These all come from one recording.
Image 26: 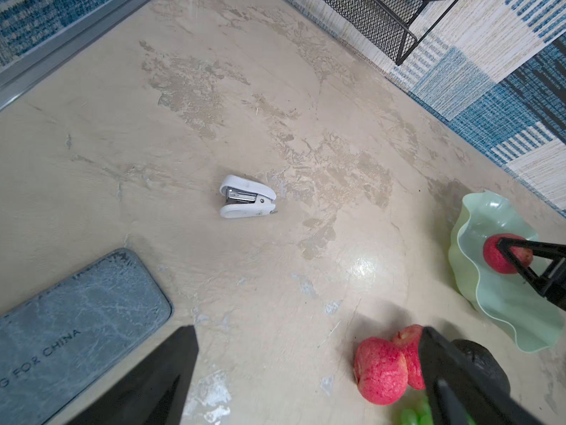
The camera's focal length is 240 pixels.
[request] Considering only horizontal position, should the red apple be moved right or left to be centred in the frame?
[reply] Left.
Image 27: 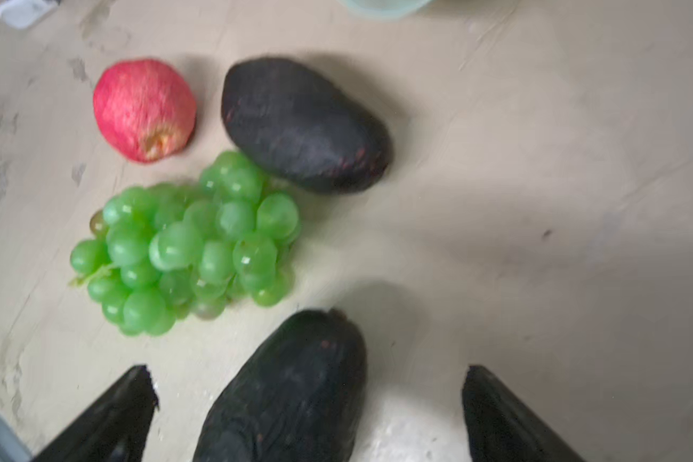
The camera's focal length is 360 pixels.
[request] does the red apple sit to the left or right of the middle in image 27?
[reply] Left.
